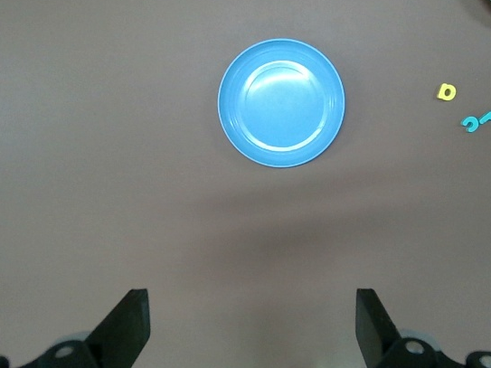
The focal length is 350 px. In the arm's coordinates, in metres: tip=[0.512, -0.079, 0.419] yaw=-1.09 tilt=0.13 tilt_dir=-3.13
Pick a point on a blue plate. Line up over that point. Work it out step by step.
Blue plate: pixel (282, 97)
Spot straight below the gripper: (284, 149)
Error right in the image ≈ -0.002 m
Error up in the image ≈ 0.085 m
Image right, in the arm's axes = (cos(yaw), sin(yaw)) = (cos(-1.09), sin(-1.09)) = (0.462, -0.887)
Image up, in the arm's axes = (-sin(yaw), cos(yaw)) = (0.887, 0.462)
Move = error right × image right + error up × image up = -0.002 × (0.462, -0.887) + 0.085 × (0.887, 0.462) = (0.074, 0.041) m
New position = tip + move = (0.512, -0.079) + (0.074, 0.041) = (0.586, -0.038) m
Length of the move = √(0.074² + 0.041²) = 0.085 m
Lined up before the move (within 0.02 m)? 0.085 ≥ 0.02, so no
